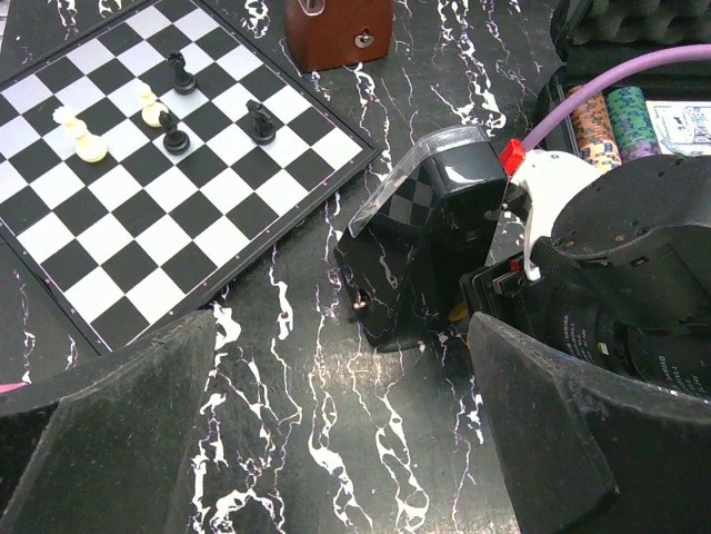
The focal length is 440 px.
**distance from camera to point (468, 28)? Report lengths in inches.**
Somewhere near 20 inches.

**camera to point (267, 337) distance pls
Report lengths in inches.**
Approximately 15 inches.

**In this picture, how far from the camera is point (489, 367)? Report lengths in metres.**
It's 0.14 metres away.

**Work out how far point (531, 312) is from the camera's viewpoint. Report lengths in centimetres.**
It's roughly 26 centimetres from the lens.

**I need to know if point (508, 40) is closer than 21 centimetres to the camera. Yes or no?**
No.

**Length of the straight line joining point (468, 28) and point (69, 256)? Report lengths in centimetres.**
That's roughly 49 centimetres.

